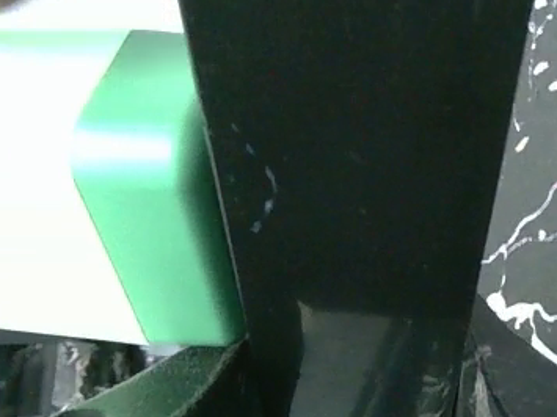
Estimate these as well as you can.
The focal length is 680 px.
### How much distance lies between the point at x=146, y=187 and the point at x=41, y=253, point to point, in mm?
22

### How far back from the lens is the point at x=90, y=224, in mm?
92

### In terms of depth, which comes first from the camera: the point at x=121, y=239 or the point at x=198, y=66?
point at x=198, y=66

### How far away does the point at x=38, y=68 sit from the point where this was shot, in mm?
92

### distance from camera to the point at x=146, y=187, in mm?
86

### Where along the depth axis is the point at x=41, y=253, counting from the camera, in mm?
98

